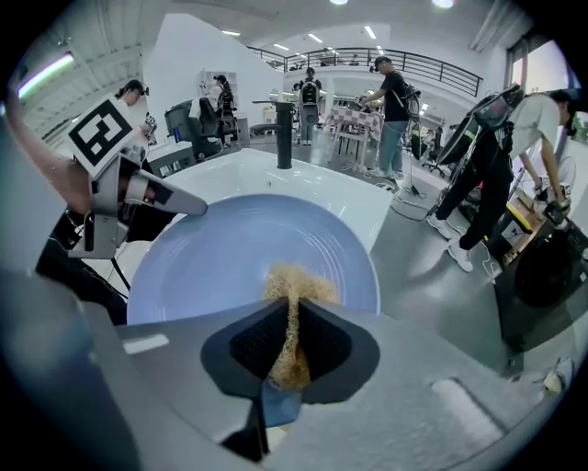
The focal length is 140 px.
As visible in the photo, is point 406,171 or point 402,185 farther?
point 406,171

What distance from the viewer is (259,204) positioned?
0.205m

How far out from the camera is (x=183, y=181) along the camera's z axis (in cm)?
36.0

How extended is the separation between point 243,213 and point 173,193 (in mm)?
98

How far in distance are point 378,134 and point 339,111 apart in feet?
1.751

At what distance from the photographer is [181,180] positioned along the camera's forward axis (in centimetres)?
36.3

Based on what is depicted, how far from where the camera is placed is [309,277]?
126mm

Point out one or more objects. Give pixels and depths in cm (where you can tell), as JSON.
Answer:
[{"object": "plate", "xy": [220, 258]}, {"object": "sponge", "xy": [296, 286], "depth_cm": 11.7}]

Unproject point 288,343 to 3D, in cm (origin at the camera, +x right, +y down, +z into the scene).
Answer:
(-0.3, 9.4, 9.7)

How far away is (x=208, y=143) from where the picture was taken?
1919 mm

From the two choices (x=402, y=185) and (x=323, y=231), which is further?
(x=402, y=185)

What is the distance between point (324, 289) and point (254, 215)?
5.47 inches

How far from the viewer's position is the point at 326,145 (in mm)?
2559

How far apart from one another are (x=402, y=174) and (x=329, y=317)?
2.583 meters

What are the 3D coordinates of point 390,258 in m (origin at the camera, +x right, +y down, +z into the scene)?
(0.638, 0.186, 0.786)

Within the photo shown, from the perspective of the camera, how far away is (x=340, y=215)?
246 mm

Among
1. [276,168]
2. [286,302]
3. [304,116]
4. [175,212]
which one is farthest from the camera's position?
[304,116]

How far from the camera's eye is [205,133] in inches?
66.33
